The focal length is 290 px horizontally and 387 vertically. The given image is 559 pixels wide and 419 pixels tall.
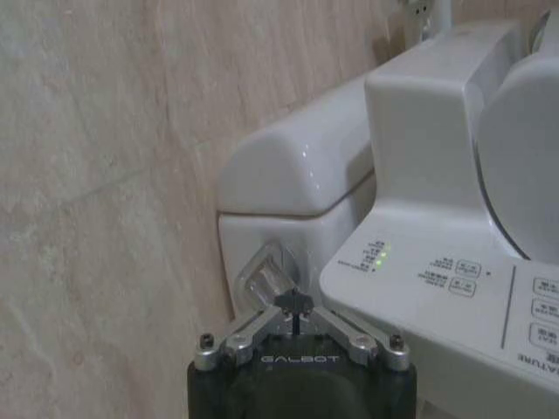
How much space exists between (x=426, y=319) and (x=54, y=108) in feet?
0.957

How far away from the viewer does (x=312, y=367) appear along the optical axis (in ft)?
0.407

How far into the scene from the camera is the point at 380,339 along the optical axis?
0.132 m

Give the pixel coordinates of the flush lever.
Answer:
[265,280]

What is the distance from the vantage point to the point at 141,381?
0.254 m

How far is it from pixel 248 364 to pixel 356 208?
18.6 centimetres

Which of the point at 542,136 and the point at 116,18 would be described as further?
the point at 116,18

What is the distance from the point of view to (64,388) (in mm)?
217

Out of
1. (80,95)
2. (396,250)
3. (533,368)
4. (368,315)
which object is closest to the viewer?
(533,368)

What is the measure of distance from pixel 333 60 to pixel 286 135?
32.4cm

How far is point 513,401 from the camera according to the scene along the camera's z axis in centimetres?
12.7

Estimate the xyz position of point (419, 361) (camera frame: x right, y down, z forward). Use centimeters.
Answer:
(7.3, 5.9, 15.1)

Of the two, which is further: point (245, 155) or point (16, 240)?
point (245, 155)

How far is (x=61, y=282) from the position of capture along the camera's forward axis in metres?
0.220

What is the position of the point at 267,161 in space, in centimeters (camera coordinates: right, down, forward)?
(-1.6, -4.0, 27.2)

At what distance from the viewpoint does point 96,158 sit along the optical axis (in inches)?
9.54

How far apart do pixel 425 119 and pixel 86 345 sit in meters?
0.297

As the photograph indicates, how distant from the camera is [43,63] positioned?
0.220 meters
